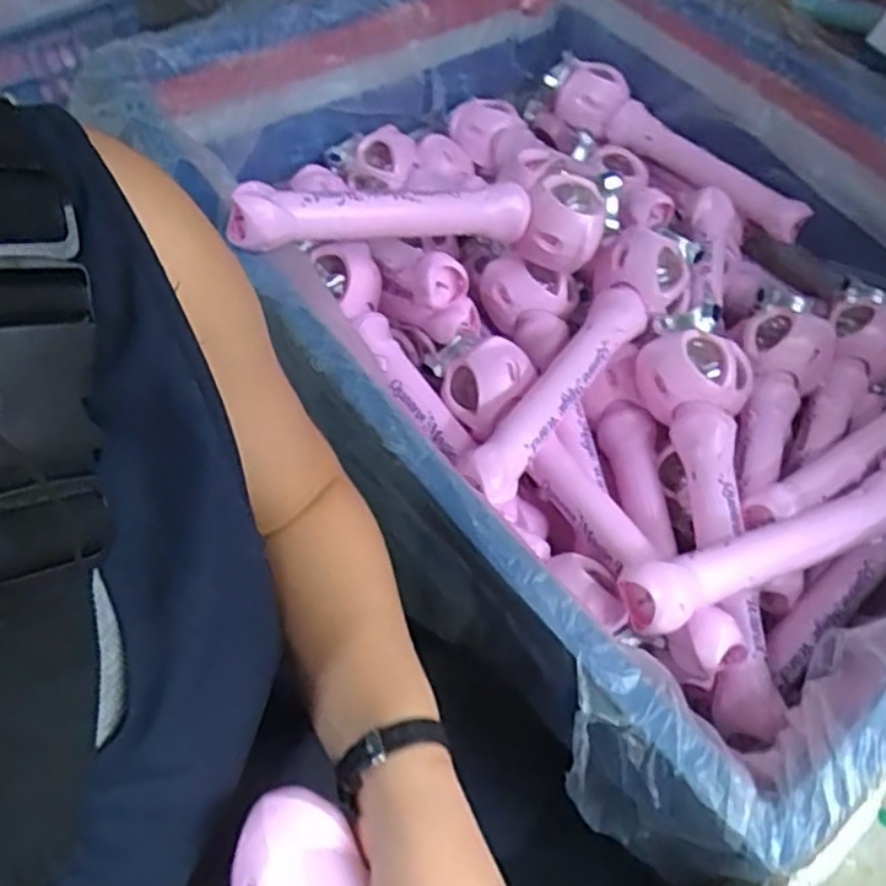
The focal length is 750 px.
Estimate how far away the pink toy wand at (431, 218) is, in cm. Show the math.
Edges: (227, 223), (604, 225)
Real span ≈ 31.2 cm
Span in the image = √((604 − 227)² + (225 − 223)²) = 377 px
Depth = focal length × real span / span in the image = 750 × 31.2 / 377 = 62.1 cm
